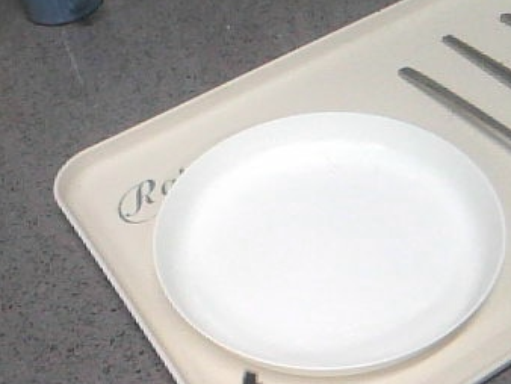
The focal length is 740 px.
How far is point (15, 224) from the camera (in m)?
0.452
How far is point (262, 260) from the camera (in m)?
0.404
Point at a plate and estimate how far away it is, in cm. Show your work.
Pixel: (327, 242)
Opposite edges: (154, 243), (504, 243)
Span in pixels = 504 - 154 = 350 px
Physical span ≈ 18.2 cm
Distance = focal length · physical span / span in pixels = 740 · 18.2 / 350 = 38.5 cm
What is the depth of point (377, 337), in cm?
36.3
